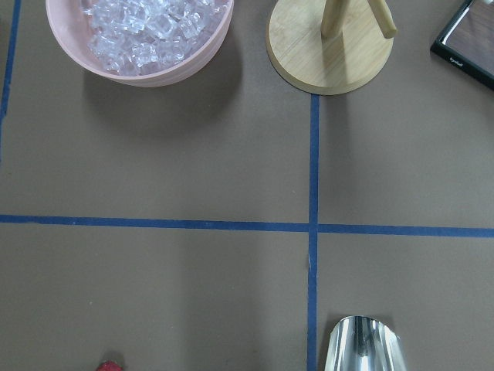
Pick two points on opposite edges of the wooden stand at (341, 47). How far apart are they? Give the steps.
Physical size ≈ 14.5 cm
Opposite edges: (267, 47), (391, 47)
Apparent size = 391 - 267 = 124 px
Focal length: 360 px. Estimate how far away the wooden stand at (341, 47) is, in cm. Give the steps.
Distance from the camera = focal length * physical size / apparent size = 360 * 14.5 / 124 = 42.1 cm
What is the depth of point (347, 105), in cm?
42.4
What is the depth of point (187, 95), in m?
0.44
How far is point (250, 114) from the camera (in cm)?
43.4
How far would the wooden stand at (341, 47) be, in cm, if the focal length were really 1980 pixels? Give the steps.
Distance from the camera = focal length * physical size / apparent size = 1980 * 14.5 / 124 = 231.5 cm
